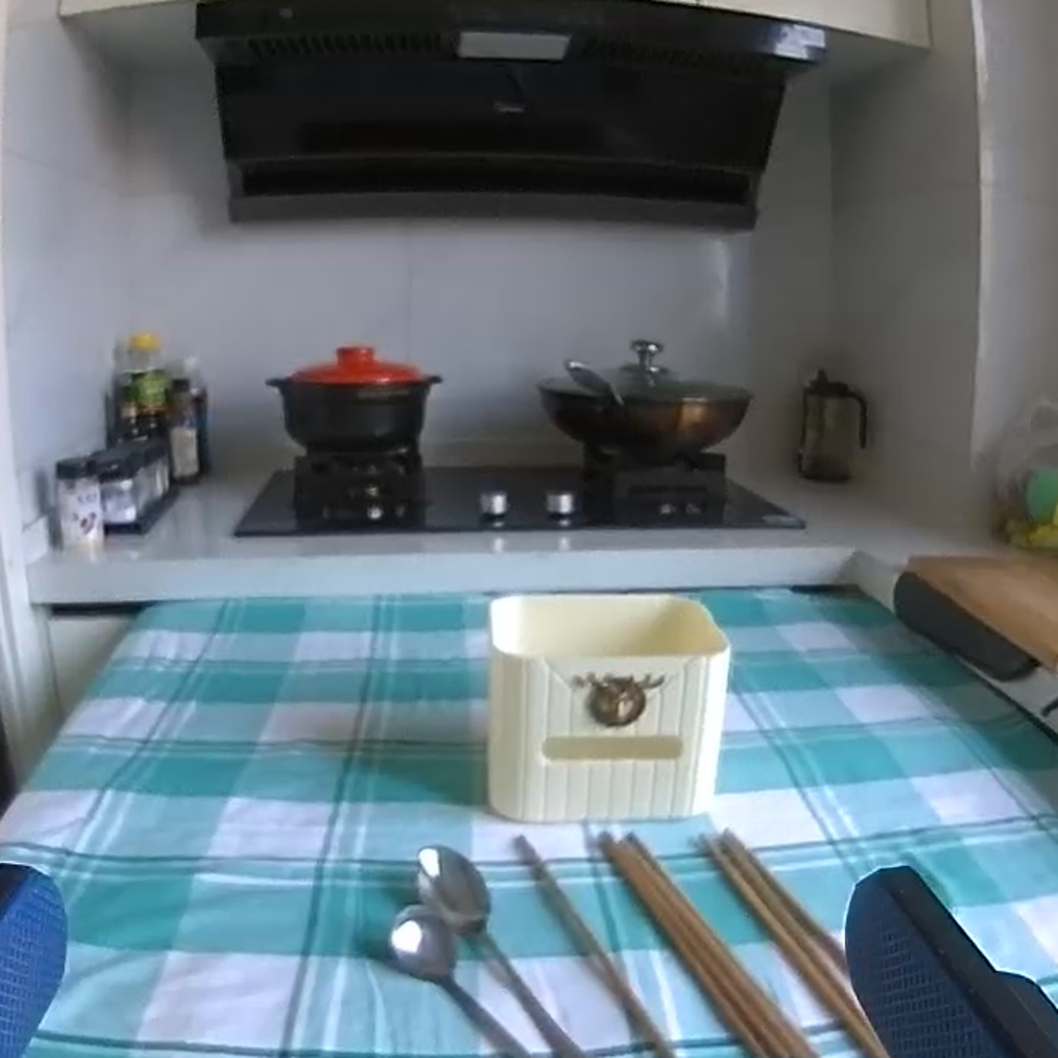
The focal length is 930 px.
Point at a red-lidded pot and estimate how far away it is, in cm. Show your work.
Pixel: (356, 404)
Edges: (281, 399), (426, 399)
Size in the image = 426 - 281 = 145 px
Physical size ≈ 20.8 cm
Distance = focal length · physical size / size in the image = 930 · 20.8 / 145 = 133.4 cm
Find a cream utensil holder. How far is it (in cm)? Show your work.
Pixel: (607, 695)
Edges: (488, 708), (724, 708)
Size in the image = 724 - 488 = 236 px
Physical size ≈ 16.1 cm
Distance = focal length · physical size / size in the image = 930 · 16.1 / 236 = 63.4 cm
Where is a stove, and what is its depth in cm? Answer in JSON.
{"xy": [330, 492], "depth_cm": 129.8}
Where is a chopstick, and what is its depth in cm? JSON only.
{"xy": [590, 946], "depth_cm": 50.4}
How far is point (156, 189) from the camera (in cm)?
144.2
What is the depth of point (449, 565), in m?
1.089
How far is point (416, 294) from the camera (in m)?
1.543
